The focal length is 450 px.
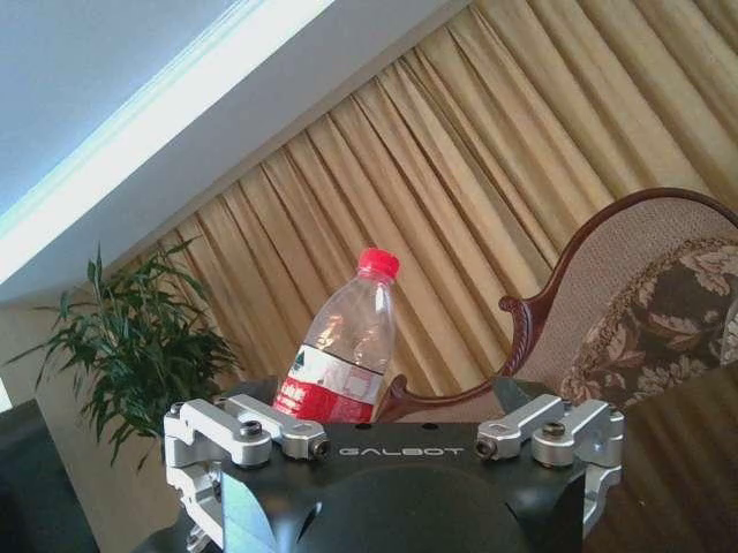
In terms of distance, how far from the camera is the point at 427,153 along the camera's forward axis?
2.33 metres

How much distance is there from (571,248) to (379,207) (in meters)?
1.06

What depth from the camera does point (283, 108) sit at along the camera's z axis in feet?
7.16

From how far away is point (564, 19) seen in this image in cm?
215.6

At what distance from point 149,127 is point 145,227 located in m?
0.78

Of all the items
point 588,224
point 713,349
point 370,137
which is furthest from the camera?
point 370,137

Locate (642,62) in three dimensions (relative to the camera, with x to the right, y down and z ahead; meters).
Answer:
(1.277, -0.995, 2.048)

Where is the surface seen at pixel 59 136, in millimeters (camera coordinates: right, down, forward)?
(-1297, -610, 1903)

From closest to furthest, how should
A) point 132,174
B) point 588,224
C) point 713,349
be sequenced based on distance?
point 713,349 → point 588,224 → point 132,174

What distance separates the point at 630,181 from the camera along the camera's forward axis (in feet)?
6.81

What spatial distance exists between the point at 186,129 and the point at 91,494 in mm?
1943

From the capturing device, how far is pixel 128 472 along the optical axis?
256.5 centimetres

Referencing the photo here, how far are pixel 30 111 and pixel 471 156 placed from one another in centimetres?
190.1

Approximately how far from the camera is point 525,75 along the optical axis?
7.280 ft

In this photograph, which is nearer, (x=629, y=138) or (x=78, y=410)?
(x=629, y=138)

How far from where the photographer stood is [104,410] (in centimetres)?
204.5

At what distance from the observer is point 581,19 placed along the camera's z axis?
2.13 meters

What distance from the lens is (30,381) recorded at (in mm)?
2374

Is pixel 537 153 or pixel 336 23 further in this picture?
pixel 537 153

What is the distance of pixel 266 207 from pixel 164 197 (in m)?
0.56

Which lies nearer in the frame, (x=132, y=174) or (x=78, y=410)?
(x=132, y=174)

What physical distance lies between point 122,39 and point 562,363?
199.0cm

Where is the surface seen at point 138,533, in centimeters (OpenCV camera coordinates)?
(-120.0, 136.1, 238.3)
